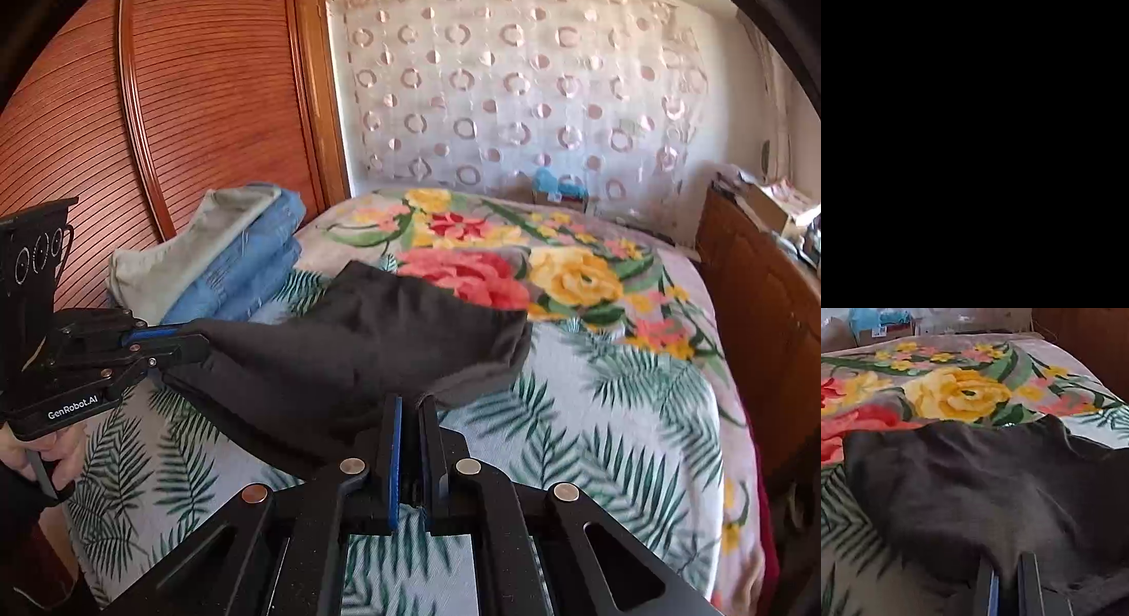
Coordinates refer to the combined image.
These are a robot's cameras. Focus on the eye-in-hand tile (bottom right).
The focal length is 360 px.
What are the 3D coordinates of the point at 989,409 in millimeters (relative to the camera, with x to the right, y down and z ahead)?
(37, -137, 933)

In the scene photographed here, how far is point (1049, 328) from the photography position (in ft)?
6.57

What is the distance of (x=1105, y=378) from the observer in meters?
1.70

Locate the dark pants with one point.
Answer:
(1047, 495)

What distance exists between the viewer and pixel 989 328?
6.720 feet

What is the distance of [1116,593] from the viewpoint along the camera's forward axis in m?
0.12

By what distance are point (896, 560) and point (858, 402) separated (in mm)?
758

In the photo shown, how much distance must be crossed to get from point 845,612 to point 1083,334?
6.097 feet

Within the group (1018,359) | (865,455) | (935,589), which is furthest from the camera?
(1018,359)

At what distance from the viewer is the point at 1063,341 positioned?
6.282 feet

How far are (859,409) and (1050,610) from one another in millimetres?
875

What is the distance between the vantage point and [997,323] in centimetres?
205.5

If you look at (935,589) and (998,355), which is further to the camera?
(998,355)

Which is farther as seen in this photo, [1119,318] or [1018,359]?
[1119,318]

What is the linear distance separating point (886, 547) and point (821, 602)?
0.06 meters

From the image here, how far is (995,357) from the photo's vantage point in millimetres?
1194

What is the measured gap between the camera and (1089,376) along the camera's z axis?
115.8cm

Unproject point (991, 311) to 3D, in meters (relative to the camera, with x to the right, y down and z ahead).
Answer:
(0.083, -0.890, 1.989)
